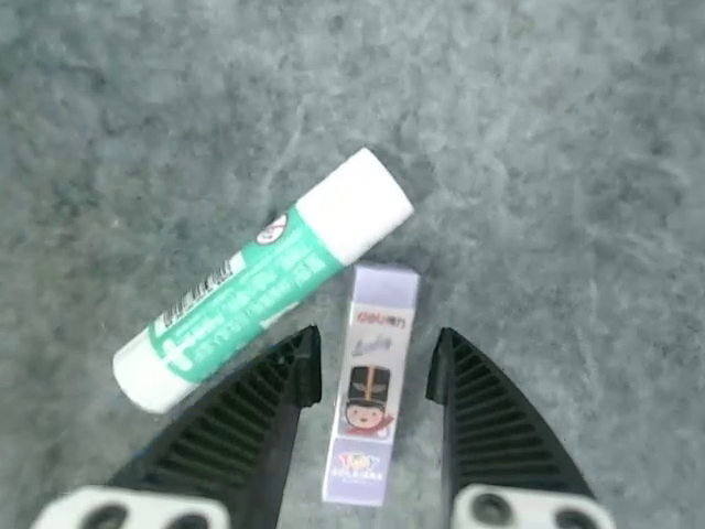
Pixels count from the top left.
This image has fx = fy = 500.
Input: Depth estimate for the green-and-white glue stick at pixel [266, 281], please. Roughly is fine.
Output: 12 centimeters
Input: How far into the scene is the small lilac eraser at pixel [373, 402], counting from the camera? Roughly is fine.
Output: 12 centimeters
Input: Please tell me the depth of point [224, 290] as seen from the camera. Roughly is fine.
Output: 12 centimeters
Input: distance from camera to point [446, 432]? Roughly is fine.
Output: 10 centimeters
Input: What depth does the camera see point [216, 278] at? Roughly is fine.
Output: 12 centimeters
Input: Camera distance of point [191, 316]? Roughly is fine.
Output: 12 centimeters
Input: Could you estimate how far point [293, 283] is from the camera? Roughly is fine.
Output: 12 centimeters
